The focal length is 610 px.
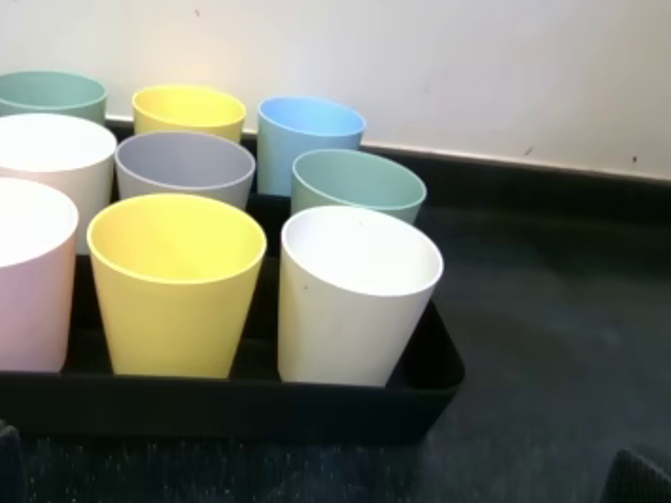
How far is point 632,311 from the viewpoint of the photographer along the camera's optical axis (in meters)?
0.49

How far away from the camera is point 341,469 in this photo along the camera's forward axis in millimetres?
289

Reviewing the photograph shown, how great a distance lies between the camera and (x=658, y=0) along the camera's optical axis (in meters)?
0.54

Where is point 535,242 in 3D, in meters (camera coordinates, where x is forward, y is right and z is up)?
(0.566, 0.177, 0.007)

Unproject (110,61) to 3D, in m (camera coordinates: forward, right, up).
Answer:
(0.484, -0.181, 0.152)

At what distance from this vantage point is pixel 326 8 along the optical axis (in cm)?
49.6

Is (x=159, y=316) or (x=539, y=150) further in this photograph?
(x=539, y=150)

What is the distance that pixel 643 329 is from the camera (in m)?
0.46

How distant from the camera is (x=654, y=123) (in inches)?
23.41

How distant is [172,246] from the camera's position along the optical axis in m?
0.30

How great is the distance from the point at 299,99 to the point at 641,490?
1.394ft

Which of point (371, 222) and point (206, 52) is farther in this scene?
point (206, 52)

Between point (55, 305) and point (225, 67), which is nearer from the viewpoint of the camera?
point (55, 305)

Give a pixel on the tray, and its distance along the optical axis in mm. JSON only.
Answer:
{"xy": [163, 405], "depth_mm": 264}

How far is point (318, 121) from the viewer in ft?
1.57

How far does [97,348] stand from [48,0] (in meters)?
0.29

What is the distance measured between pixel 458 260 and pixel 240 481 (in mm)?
292

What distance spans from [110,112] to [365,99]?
21.7cm
